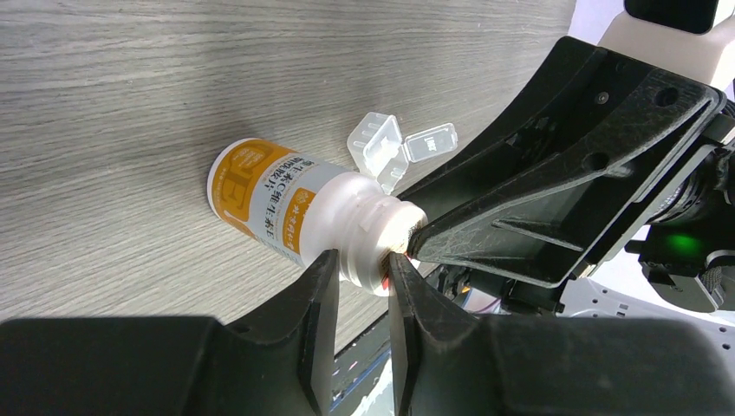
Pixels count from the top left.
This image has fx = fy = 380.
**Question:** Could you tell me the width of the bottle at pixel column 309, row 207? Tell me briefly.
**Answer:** Measured across, the bottle at pixel column 309, row 207 comes to 45 mm.

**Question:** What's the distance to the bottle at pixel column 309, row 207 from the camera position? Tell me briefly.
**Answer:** The bottle at pixel column 309, row 207 lies at roughly 153 mm from the camera.

